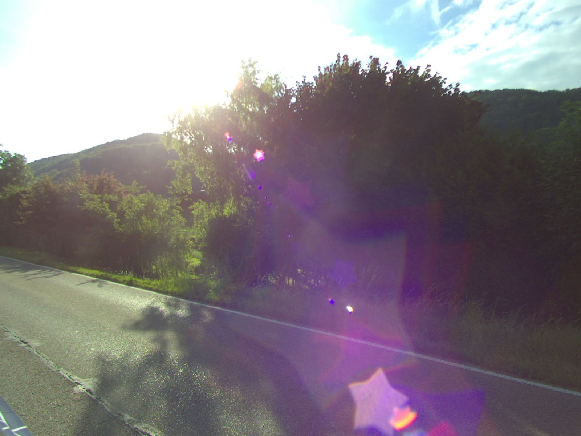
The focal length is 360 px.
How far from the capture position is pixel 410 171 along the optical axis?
946cm

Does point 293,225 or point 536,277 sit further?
point 293,225

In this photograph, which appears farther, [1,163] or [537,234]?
[1,163]

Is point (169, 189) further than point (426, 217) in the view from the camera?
Yes

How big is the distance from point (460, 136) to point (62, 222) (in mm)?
19750

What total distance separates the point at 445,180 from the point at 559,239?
8.15 ft

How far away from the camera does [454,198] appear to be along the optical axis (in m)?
8.41

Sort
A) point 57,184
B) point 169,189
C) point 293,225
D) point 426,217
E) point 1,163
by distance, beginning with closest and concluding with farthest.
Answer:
point 426,217 < point 293,225 < point 169,189 < point 57,184 < point 1,163

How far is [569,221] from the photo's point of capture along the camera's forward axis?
6.83 m

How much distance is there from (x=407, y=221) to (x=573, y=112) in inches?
153

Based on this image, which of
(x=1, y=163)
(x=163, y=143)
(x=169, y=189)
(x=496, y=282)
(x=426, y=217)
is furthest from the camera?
(x=1, y=163)

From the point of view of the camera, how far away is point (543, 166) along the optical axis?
7833 millimetres

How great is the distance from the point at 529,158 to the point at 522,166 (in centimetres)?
20

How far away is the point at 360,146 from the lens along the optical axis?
9.95 m

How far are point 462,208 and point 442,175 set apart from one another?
947 mm

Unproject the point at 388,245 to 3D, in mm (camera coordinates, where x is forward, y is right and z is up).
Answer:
(9720, 2593, -705)

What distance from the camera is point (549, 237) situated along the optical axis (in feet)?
24.9

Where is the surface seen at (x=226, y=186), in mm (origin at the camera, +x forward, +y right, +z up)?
(16144, -2868, 1393)

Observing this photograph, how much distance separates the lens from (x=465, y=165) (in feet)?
29.2

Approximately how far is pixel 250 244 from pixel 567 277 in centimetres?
849

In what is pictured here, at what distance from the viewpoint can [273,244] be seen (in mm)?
9745

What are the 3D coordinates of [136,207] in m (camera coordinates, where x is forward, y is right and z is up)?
(16.68, -7.19, 0.49)

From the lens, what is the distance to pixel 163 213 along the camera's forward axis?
1743 cm
